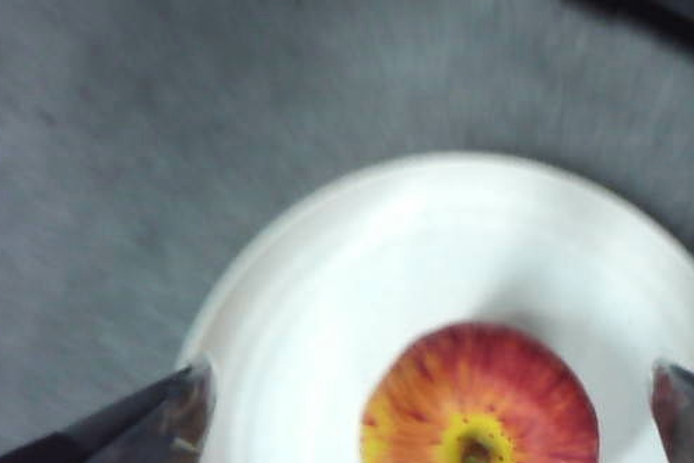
Operator: Relative to the hand, does the apple near (480, 424) fall on the left or right?
Robot: Right for the apple near (480, 424).
Operator: Along the line the hand is pointing, how far ahead of the fingertips does the apple near (480, 424) lie in inches? No need to be exact.
Robot: 1 in more.
